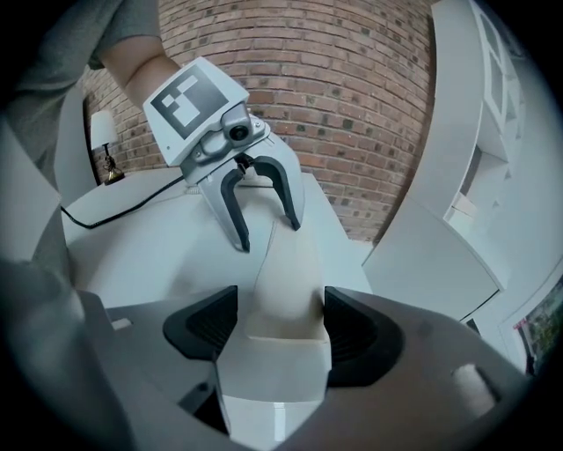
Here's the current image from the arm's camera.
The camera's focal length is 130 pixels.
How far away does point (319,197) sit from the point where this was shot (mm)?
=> Roughly 336 millimetres.
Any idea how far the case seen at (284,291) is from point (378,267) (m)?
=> That's roughly 0.873 metres.
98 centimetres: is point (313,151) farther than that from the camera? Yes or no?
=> no
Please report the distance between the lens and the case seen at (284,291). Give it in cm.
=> Somewhere near 12.4 centimetres.
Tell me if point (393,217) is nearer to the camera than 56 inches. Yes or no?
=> yes
